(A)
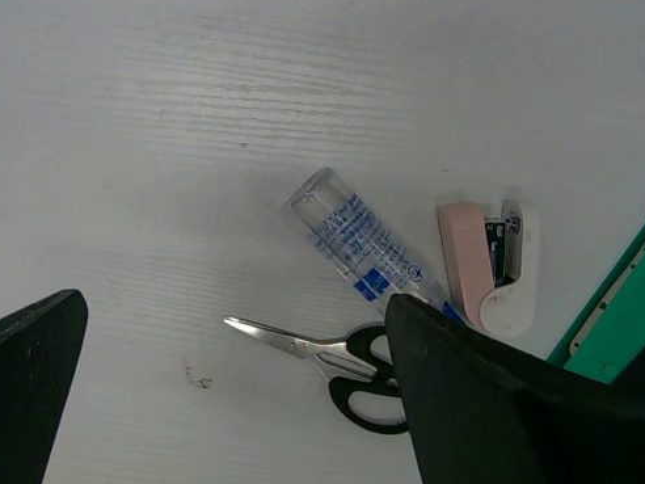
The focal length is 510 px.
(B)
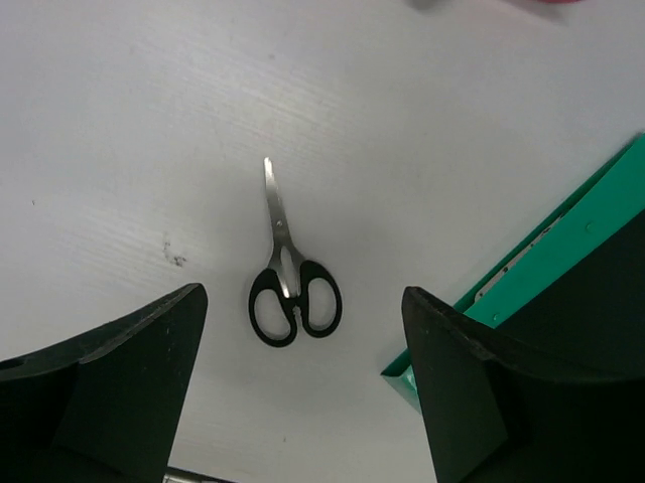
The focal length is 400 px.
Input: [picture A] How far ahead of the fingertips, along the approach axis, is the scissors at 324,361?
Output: 4.4cm
